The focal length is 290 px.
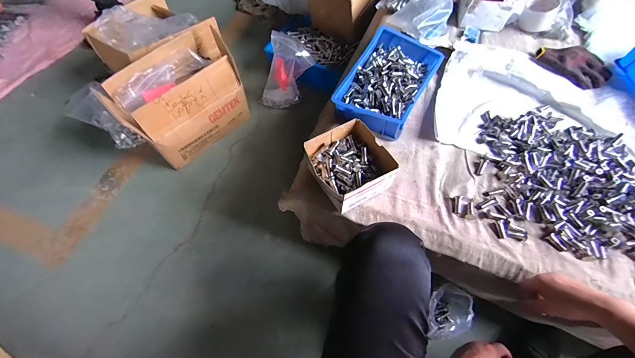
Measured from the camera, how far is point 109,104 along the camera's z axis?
2.810ft

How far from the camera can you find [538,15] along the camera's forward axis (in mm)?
820

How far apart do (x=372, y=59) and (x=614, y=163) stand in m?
0.565

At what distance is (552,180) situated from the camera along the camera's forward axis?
0.593 metres

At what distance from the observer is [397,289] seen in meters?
0.404

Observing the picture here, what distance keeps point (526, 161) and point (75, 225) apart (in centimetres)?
130.6

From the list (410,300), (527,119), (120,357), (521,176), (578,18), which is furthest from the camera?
(578,18)

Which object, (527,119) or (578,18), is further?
(578,18)

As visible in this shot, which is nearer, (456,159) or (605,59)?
(456,159)

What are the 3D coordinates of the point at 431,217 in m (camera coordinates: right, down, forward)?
(0.231, 0.078, 0.580)

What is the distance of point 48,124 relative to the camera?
1.269 metres

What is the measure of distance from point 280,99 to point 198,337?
838mm

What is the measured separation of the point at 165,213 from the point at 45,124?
850 mm

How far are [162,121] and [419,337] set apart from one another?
866 millimetres

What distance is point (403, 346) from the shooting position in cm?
40.3

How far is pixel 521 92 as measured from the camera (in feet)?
2.384

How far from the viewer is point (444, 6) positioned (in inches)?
32.31

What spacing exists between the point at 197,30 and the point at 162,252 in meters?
0.798

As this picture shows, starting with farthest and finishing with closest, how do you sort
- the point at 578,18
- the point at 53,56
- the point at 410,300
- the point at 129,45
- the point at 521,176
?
the point at 53,56, the point at 129,45, the point at 578,18, the point at 521,176, the point at 410,300

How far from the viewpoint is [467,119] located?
70.7 centimetres

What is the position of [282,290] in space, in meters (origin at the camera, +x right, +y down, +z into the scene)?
(-0.098, 0.317, 0.812)

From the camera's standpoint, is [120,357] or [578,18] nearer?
[120,357]

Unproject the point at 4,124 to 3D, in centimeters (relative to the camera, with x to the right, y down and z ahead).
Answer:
(-132.2, -23.2, 120.9)
